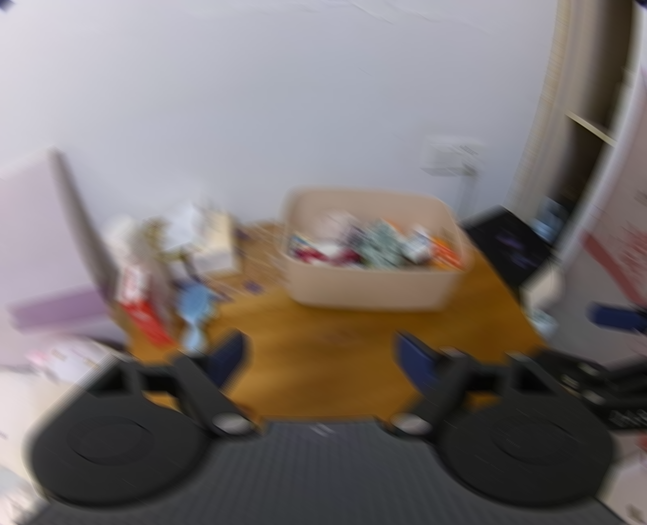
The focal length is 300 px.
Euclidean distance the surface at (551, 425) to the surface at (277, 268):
19.4 in
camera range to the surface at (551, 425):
1.9 in
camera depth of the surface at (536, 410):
2.2 in
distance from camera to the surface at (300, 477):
1.8 in
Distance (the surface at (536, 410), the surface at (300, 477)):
2.3 in
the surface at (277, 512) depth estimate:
1.5 in
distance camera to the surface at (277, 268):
20.5 in
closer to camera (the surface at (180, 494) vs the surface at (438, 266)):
the surface at (180, 494)
